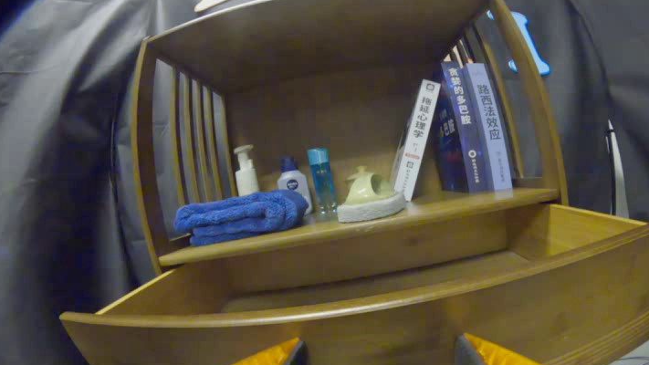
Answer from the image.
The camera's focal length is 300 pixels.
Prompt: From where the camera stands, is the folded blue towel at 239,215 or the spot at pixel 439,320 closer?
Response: Going with the spot at pixel 439,320.

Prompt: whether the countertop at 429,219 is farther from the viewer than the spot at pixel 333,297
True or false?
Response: false

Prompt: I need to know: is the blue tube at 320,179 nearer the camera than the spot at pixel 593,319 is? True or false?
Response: false

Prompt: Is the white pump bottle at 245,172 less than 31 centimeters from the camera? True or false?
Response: false

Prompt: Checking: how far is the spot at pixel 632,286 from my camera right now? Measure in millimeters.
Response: Maybe 116 millimeters.

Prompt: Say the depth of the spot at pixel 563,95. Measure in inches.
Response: The depth is 26.8 inches.

